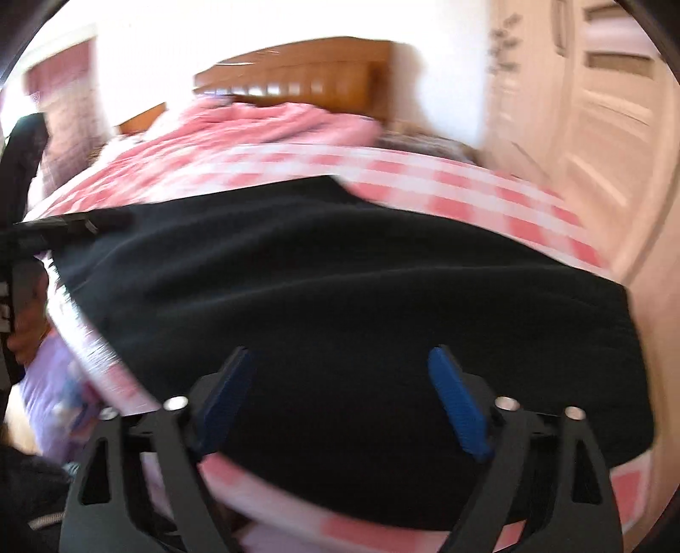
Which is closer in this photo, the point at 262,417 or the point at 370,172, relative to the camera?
the point at 262,417

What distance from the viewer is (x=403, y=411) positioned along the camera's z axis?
13.0 cm

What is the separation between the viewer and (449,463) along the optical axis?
10.5 centimetres

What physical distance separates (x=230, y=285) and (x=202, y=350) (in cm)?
6.5

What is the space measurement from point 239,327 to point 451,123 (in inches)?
70.22

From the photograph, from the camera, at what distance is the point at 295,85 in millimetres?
1365

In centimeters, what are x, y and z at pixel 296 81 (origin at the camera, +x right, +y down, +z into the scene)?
(-30.7, -132.5, 134.9)

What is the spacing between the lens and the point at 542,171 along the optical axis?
51.7 cm

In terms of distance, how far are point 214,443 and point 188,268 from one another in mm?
213

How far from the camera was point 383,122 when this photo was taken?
1.449 meters

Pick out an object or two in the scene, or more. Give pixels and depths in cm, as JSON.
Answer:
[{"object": "wooden headboard", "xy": [306, 72], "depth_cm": 129.9}]

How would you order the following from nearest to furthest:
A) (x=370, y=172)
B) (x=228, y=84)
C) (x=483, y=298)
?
(x=483, y=298), (x=370, y=172), (x=228, y=84)

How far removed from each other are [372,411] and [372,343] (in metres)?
0.046

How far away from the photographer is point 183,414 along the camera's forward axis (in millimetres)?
61

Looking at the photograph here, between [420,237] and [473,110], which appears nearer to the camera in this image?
[420,237]

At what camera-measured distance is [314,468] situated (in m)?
0.110

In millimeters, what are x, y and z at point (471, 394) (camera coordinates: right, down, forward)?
(43, 38, 75)

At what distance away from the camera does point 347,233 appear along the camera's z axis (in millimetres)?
238
